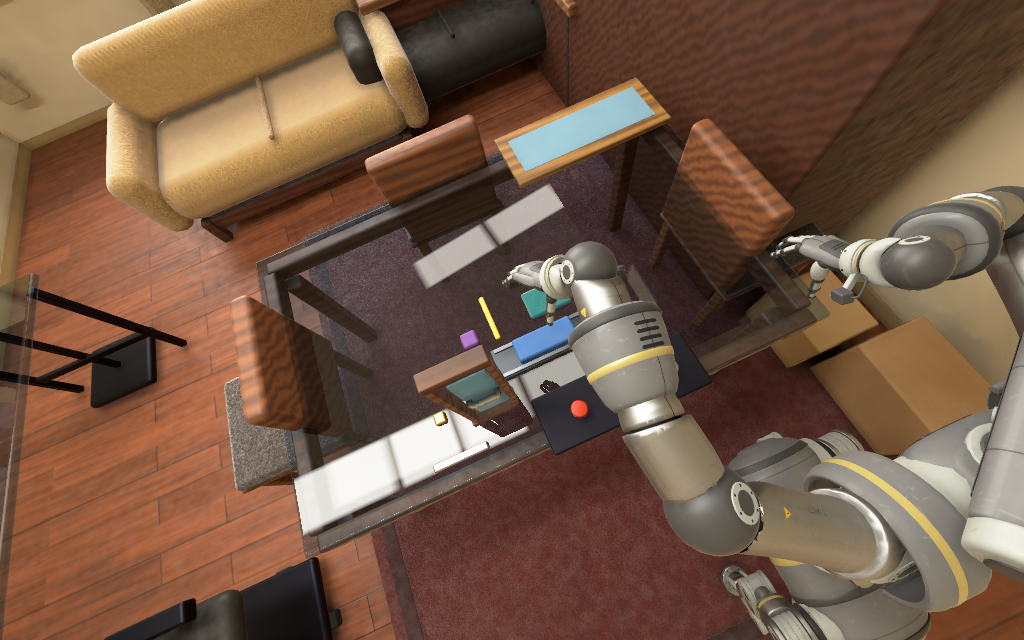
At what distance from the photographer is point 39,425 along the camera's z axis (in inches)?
84.36

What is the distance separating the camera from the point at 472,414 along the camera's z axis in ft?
3.282

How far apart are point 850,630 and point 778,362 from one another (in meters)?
1.014

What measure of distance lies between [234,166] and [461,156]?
59.04 inches

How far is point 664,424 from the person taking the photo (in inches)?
16.10

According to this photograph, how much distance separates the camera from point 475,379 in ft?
2.552

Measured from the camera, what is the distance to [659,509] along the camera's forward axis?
1.569 metres

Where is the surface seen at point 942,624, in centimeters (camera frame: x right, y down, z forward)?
(148.4, 105.0, 133.9)

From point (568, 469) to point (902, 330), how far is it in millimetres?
1336

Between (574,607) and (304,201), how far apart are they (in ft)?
8.604

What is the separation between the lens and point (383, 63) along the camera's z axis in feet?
6.424

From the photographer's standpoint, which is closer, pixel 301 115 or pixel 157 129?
pixel 301 115

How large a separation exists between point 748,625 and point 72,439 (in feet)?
10.855

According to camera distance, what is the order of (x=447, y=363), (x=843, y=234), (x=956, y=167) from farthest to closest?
(x=843, y=234) → (x=956, y=167) → (x=447, y=363)

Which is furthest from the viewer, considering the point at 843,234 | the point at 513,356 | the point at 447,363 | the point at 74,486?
the point at 74,486

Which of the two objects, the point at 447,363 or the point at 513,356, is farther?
the point at 513,356

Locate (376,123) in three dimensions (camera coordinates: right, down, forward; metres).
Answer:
(-0.746, -1.082, 2.140)

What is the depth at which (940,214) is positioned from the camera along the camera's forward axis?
0.551 metres

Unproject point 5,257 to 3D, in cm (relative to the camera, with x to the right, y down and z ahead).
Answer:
(-338.0, -41.7, 259.2)

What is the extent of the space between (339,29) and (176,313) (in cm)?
186.1

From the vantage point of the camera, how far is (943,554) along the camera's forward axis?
46.1cm

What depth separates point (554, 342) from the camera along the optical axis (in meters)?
1.076

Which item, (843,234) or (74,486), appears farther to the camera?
(74,486)
